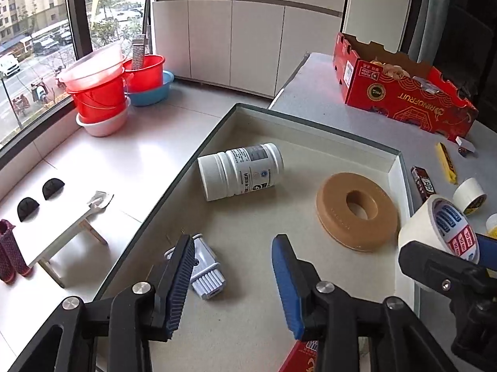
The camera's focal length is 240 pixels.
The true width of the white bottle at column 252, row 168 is 37 mm.
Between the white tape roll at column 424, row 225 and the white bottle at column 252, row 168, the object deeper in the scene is the white bottle.
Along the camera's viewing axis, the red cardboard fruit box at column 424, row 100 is 308 mm out.
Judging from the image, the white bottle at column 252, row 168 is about 69 mm long.
